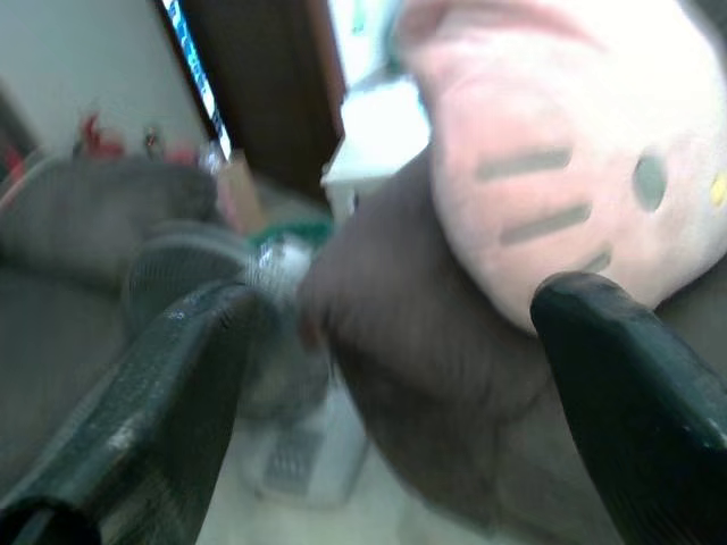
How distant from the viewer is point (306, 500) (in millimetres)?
830

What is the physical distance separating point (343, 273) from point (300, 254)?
38.6cm

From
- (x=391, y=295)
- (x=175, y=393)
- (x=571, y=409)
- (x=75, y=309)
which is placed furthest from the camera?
(x=75, y=309)

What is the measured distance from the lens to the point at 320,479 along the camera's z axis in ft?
2.767

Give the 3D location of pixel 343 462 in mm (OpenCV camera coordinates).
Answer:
(-45, 364, 862)

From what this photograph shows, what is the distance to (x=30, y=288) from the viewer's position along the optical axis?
2.744ft

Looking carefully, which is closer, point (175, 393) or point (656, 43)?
point (175, 393)

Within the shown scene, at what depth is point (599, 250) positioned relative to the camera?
0.356 metres

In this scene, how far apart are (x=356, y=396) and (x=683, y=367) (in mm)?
571

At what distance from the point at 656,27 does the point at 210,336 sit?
1.469ft

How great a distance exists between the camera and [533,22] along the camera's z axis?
0.348 m

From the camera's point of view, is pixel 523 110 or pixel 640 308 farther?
pixel 523 110

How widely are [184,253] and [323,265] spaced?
0.274 metres

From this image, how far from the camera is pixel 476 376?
0.417m

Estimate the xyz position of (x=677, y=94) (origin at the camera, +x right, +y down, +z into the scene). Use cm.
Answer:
(25.4, -14.2, 37.6)

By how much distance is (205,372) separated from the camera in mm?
70

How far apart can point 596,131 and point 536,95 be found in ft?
0.178

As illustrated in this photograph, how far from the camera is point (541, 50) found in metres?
0.347

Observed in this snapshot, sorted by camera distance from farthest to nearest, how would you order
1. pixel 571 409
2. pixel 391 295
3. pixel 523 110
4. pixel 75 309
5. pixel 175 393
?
pixel 75 309
pixel 391 295
pixel 523 110
pixel 571 409
pixel 175 393

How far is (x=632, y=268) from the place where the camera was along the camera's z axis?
1.224 ft

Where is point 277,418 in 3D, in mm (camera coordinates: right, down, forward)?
(-141, 236, 725)

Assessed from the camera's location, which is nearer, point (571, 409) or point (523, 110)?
point (571, 409)

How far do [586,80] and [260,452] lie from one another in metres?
0.830
